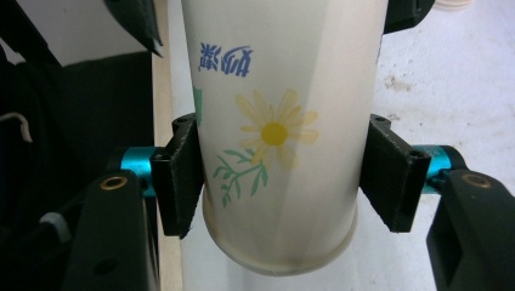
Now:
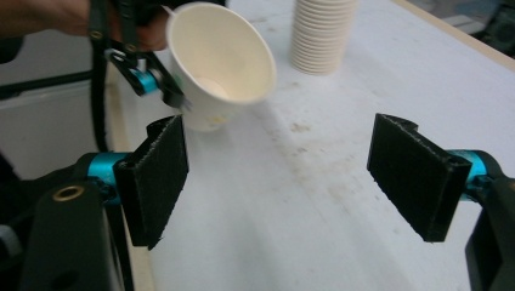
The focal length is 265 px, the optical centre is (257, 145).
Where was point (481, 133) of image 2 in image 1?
out of view
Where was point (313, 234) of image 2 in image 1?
[385, 235]
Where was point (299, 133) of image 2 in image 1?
[395, 92]
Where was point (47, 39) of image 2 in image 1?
out of view
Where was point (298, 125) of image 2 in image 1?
[395, 79]
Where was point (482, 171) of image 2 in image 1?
on the gripper
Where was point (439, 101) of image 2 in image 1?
out of view
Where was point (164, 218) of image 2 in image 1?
on the gripper
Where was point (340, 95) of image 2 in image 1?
[465, 47]
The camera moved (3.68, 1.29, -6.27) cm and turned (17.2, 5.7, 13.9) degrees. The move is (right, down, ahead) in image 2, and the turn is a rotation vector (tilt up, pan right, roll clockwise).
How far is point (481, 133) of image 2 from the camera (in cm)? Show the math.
Same point in image 1: out of view, so can't triangulate
Depth by eye ≈ 29.0 cm
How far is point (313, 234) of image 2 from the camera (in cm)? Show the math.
Same point in image 1: (385, 235)
Lens distortion: small
Corrected for the turn = (385, 235) rotated by (-17.2, -5.7, -13.9) degrees = (398, 293)
Parallax in x = 398 - 313 = 85 px
Pixels from centre = 398 - 257 = 141 px
Depth = (focal length · move right - pixels from centre · move ahead) / parallax = (265 · 3.68 - 141 · (-6.27)) / 85 = (975.2 - (-884.07)) / 85 = 1859.27 / 85 = 21.9 cm
